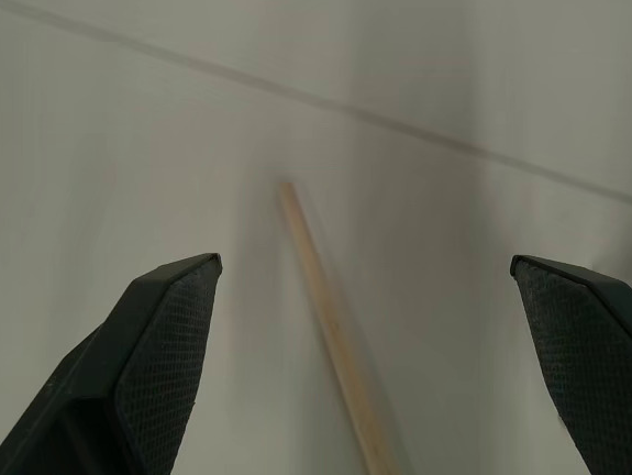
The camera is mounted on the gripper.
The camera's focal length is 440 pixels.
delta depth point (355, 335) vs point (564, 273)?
~7 cm.
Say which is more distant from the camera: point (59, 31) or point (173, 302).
Point (59, 31).
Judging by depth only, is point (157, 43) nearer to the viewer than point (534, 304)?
No.
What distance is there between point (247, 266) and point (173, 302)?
~7 cm.
